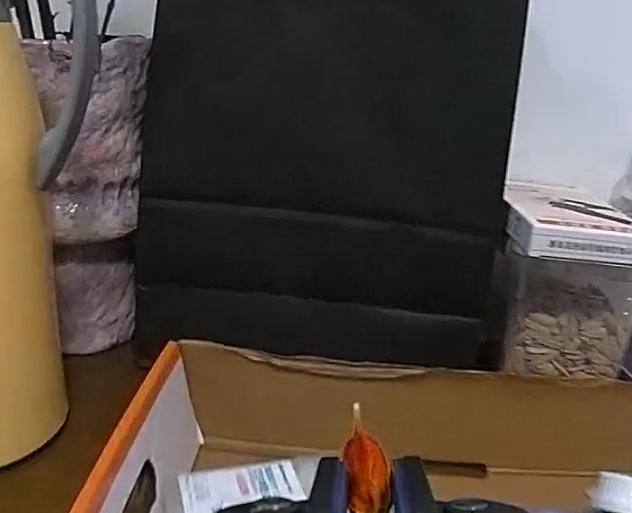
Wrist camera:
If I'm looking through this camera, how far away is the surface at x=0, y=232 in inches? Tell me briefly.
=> Depth: 12.7 in.
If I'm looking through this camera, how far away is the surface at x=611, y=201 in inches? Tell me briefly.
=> Depth: 21.5 in.
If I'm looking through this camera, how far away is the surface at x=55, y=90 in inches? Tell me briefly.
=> Depth: 16.5 in.
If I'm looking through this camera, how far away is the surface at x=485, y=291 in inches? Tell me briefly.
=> Depth: 17.9 in.
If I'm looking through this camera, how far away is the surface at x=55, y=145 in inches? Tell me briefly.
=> Depth: 12.7 in.
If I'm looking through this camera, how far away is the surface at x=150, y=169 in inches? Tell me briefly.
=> Depth: 17.8 in.
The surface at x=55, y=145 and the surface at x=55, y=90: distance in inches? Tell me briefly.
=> 4.7 in
